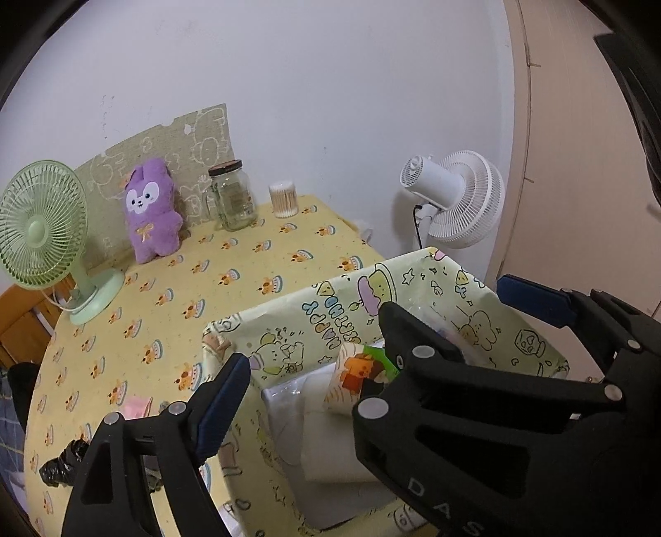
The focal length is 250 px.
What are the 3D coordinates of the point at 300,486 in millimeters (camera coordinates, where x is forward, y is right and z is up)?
(143, -24, -143)

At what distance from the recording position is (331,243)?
419 millimetres

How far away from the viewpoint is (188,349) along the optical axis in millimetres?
266

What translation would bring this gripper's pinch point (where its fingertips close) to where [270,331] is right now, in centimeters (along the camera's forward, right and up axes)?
(4.3, -4.4, 0.5)

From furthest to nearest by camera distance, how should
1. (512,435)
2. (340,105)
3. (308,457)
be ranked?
(340,105)
(308,457)
(512,435)

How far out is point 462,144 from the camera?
708 millimetres

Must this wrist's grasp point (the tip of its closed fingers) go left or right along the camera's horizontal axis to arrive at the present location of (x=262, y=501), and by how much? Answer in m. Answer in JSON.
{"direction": "left", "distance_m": 0.034}

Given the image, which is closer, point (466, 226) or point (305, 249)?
point (305, 249)

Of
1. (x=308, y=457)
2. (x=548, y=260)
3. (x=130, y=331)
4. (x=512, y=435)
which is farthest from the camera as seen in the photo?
(x=548, y=260)

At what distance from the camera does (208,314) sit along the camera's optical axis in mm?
310

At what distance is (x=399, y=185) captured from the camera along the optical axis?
2.386 feet

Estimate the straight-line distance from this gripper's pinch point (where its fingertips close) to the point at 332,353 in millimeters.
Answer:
84

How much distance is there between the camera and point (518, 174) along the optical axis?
0.776 meters

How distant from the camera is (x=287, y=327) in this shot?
177 mm

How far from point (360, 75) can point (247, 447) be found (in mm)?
742

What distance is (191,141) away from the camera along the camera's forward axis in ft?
1.445

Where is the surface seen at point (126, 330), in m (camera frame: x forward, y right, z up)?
(0.296, -0.322, -0.064)

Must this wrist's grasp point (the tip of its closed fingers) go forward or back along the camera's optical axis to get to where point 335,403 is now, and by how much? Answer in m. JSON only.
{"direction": "forward", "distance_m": 0.026}

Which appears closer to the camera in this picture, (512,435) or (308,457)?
(512,435)

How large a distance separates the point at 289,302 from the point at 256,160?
1.662ft

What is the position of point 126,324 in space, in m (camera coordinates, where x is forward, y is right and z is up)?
(0.307, -0.333, -0.057)

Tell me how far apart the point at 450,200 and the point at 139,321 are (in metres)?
0.718

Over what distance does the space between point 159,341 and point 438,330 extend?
33.4cm

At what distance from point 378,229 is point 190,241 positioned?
55.5 cm

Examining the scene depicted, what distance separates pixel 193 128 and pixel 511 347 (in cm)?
65.9

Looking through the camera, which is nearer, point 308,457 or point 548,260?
point 308,457

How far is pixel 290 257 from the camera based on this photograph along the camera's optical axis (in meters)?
0.392
